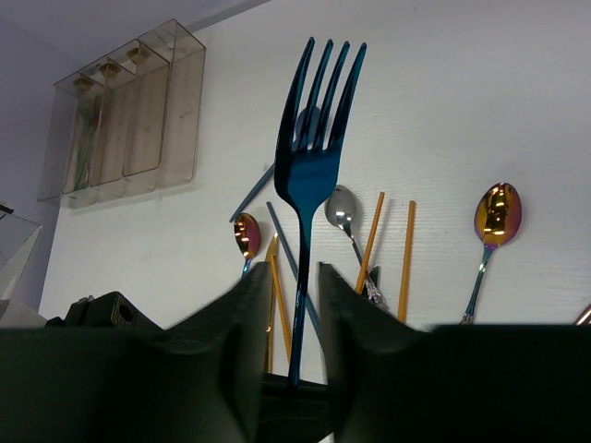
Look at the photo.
Measured from the camera, the closer of the spot at pixel column 383, row 317 and the spot at pixel column 277, row 408 is the spot at pixel column 383, row 317.
The blue fork at column 311, row 175 sits 5.7 inches from the camera.
From the camera's viewpoint, the farther of the spot at pixel column 424, row 29 and the spot at pixel column 142, row 50 is the spot at pixel column 142, row 50.
Seen from the camera, the spot at pixel column 157, row 70 lies at a depth of 24.2 inches.
In this image, the spot at pixel column 83, row 231 is behind the spot at pixel column 175, row 219 by roughly 4.6 inches.
A string stretched from the spot at pixel column 83, row 231 to the blue fork at column 311, row 175 would measure 24.1 inches.
